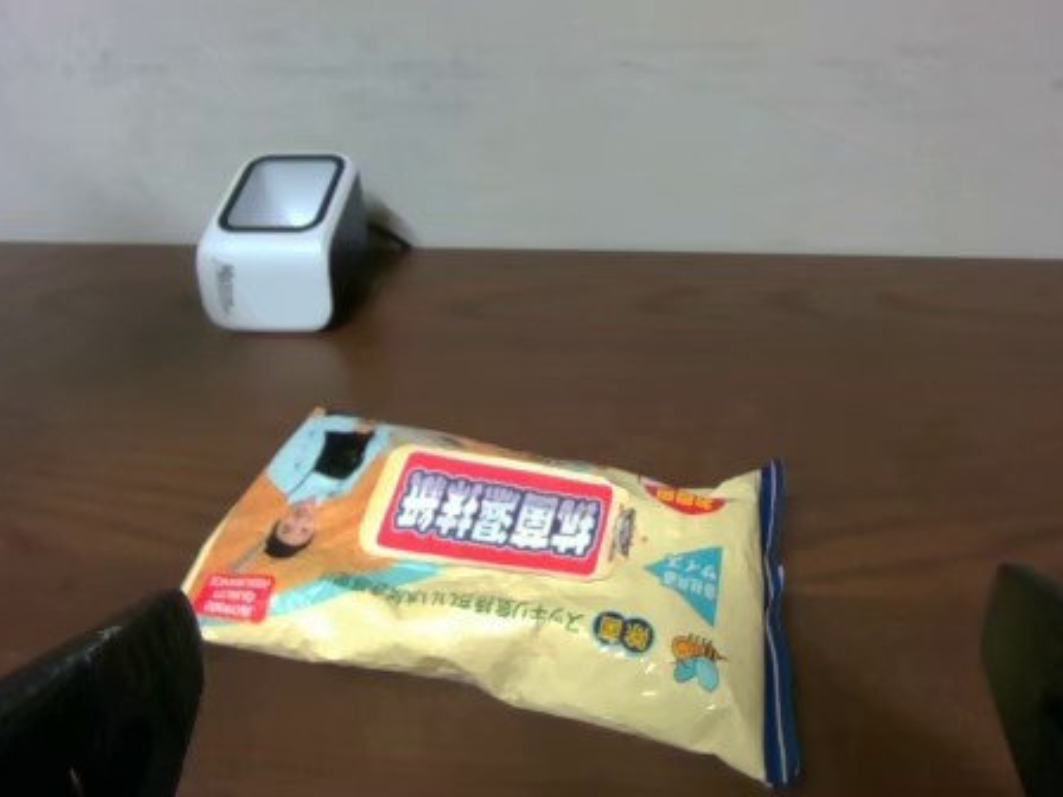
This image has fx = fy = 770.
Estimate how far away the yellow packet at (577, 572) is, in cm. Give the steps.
Real span ≈ 20.1 cm
Endpoints: (247, 489), (778, 624)
Span in pixels = √((778 - 247)² + (624 - 489)²) = 548 px
Distance = focal length × real span / span in pixels = 770 × 20.1 / 548 = 28.2 cm
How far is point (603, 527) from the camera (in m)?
0.273
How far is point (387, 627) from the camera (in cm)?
25.1
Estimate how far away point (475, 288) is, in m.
0.551
